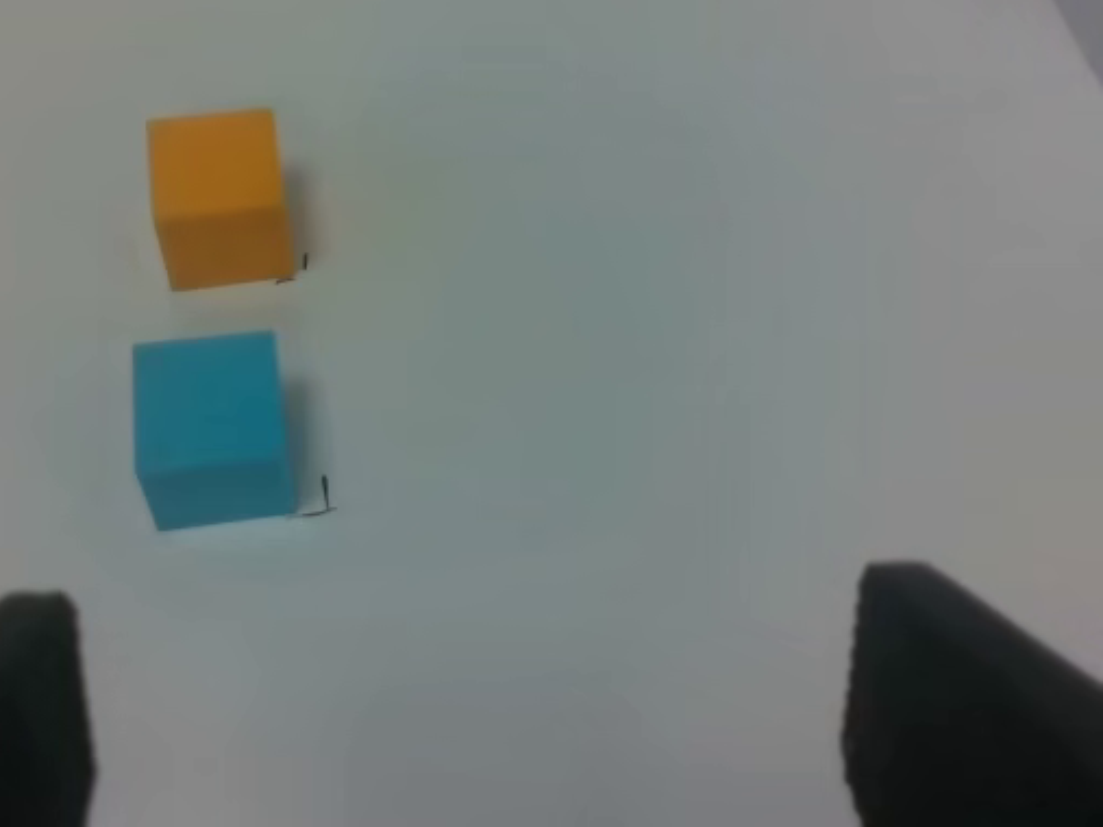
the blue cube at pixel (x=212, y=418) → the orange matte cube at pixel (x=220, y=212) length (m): 0.072
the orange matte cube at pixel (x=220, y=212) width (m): 0.039
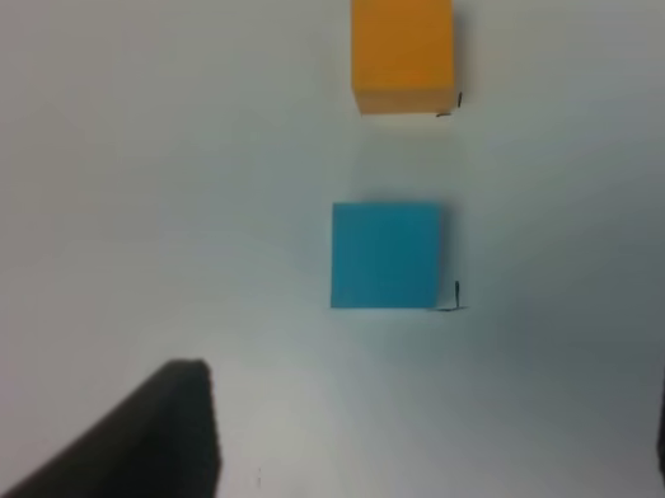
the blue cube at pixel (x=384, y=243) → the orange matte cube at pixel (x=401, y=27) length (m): 0.086
